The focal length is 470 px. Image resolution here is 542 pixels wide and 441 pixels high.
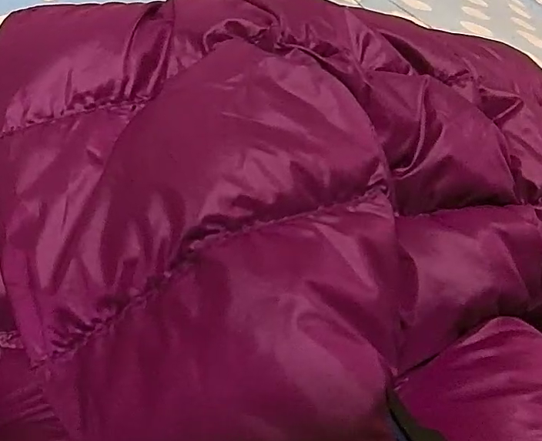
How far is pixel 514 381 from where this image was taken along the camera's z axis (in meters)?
0.10

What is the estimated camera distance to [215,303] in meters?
0.07

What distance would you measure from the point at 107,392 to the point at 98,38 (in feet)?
0.26

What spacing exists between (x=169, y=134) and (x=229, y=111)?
0.01m

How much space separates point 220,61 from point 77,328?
0.06 m

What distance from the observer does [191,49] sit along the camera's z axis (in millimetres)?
105

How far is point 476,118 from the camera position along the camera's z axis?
0.12m

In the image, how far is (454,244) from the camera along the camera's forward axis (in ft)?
0.35

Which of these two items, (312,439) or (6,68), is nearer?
(312,439)

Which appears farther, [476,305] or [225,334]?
[476,305]

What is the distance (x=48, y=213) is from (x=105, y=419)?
0.04m

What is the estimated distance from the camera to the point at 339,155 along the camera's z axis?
0.283ft

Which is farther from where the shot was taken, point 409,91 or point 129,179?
point 409,91

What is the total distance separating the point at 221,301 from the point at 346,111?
0.153 feet

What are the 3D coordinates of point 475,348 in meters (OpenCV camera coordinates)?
(0.050, 0.029, 0.103)

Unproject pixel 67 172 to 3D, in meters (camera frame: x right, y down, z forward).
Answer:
(-0.039, -0.010, 0.086)

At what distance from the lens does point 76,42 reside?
102 millimetres

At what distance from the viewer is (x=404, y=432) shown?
0.278 feet

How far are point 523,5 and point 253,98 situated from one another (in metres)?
0.57

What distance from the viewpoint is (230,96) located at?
0.09 m

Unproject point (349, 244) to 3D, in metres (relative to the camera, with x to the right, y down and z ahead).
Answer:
(0.013, 0.004, 0.078)
